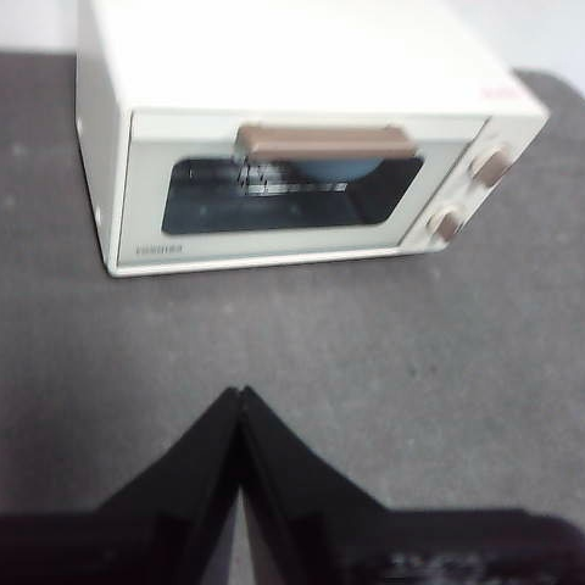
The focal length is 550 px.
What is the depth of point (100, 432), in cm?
41.9
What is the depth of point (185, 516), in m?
0.08
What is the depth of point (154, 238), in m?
0.46
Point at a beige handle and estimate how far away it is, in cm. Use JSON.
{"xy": [262, 143], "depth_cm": 36.5}
